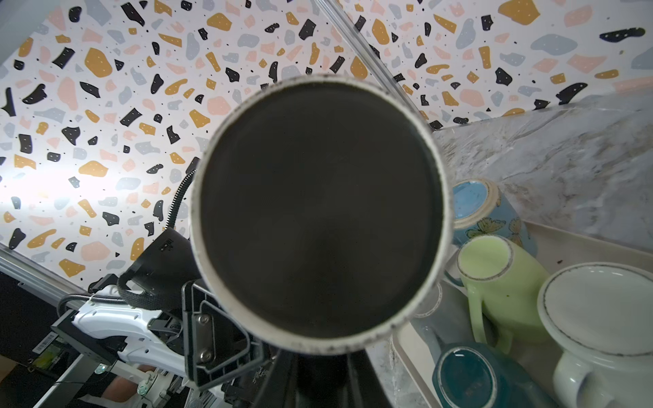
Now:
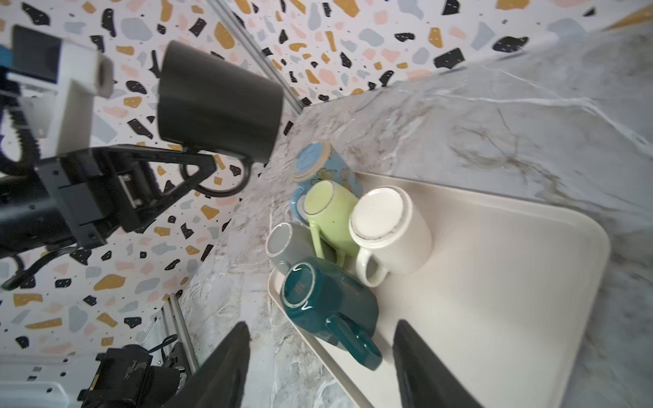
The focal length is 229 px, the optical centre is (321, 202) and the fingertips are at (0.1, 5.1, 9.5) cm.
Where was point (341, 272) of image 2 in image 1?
[533, 382]
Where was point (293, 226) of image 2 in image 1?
[442, 285]
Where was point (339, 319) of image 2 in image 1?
out of view
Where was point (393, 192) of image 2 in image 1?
[639, 280]
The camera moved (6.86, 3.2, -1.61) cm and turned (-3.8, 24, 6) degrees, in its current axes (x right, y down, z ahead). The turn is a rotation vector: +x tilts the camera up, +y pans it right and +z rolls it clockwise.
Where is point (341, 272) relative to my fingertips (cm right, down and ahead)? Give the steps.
In image 1: (533, 382)
Lens distortion: small
Without the rotation = (533, 382) rotated by (3.8, -24, -6) degrees = (406, 309)
Disparity in x = 406 − 341 = 65 px
Pixels from centre = 406 − 321 = 85 px
Depth = (focal length × move right − pixels from centre × move ahead) ÷ disparity = (229 × 6.86 − 85 × (-1.61)) ÷ 65 = (1570.94 − (-136.85)) ÷ 65 = 1707.79 ÷ 65 = 26.3 cm
Right of the camera ≈ 2.3 cm
Down from the camera ≈ 7.5 cm
Offset = (right, down, depth) − fingertips = (2.3, 7.5, 26.3) − (0.1, 5.1, 9.5) = (2.2, 2.4, 16.8) cm
Between the fingers? no
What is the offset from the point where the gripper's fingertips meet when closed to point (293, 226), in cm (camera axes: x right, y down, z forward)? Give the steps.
In image 1: (442, 285)
Lens distortion: small
Without the rotation = (442, 285) rotated by (3.8, -24, -6) degrees = (341, 253)
Disparity in x = 341 − 293 = 48 px
Pixels from centre = 341 − 321 = 20 px
Depth = (focal length × move right − pixels from centre × move ahead) ÷ disparity = (229 × 6.86 − 20 × (-1.61)) ÷ 48 = (1570.94 − (-32.2)) ÷ 48 = 1603.14 ÷ 48 = 33.4 cm
Right of the camera ≈ -4.1 cm
Down from the camera ≈ 3.2 cm
Offset = (right, down, depth) − fingertips = (-4.1, 3.2, 33.4) − (0.1, 5.1, 9.5) = (-4.2, -1.9, 23.9) cm
Between the fingers? no
